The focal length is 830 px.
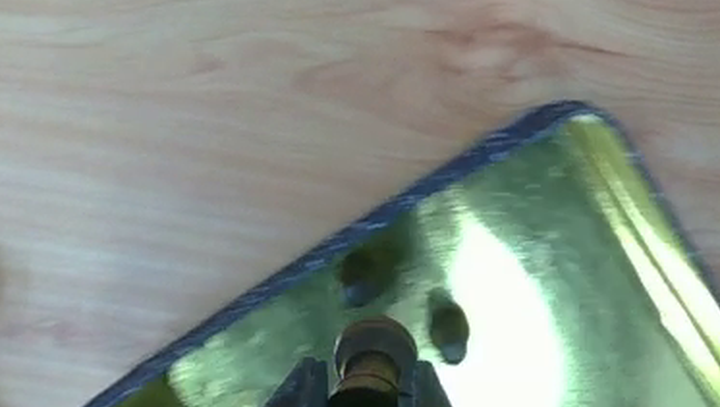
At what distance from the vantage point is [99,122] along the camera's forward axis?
260mm

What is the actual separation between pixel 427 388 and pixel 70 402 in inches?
7.20

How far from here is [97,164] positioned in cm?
26.1

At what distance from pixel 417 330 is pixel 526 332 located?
0.034 meters

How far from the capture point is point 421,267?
0.256 meters

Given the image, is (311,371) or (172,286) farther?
(172,286)

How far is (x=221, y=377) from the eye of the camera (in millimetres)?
261

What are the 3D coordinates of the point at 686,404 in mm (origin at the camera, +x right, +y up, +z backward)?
(105, -65, -258)

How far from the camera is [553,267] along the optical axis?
255mm

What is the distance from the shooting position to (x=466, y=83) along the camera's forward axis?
0.254 metres

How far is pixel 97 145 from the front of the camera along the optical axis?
261 millimetres

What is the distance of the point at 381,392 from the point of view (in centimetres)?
13.9

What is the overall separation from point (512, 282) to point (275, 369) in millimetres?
79

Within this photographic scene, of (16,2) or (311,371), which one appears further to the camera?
(16,2)

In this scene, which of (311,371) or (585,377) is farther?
(585,377)

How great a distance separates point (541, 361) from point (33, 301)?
0.532ft

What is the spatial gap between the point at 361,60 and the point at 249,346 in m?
0.094

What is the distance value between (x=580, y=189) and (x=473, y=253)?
0.038 m

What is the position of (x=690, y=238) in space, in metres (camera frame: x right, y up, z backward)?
(0.104, -0.011, -0.256)

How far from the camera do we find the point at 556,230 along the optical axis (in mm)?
253

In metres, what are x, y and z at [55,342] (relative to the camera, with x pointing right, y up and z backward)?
(-0.097, -0.045, -0.267)
